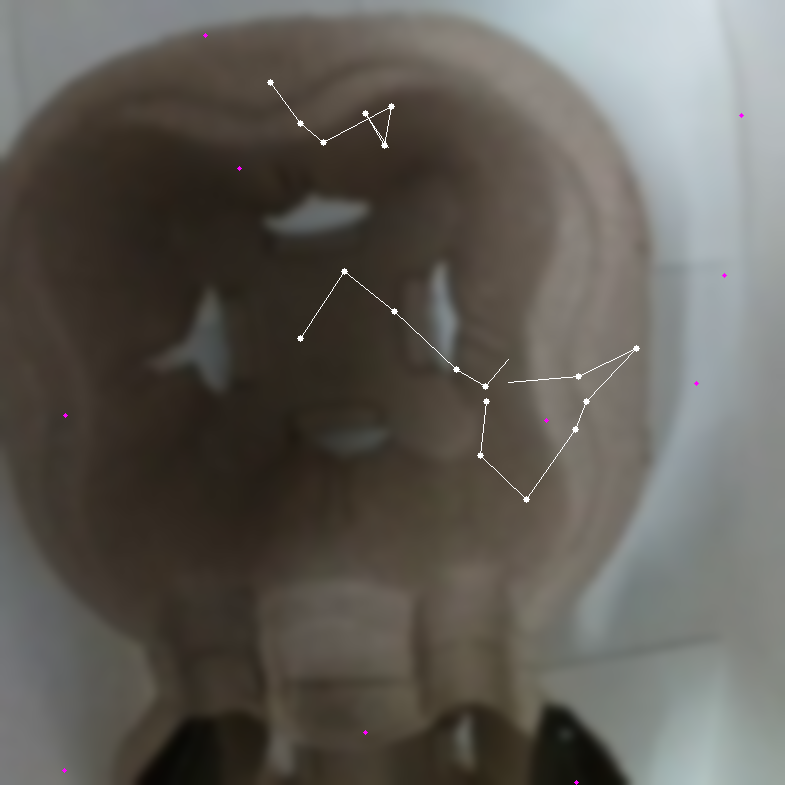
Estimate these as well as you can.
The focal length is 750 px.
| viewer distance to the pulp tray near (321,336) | 14.9 cm |
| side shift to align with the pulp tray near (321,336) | Left 1.0 cm |
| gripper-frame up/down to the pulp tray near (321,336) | Up 2.9 cm |
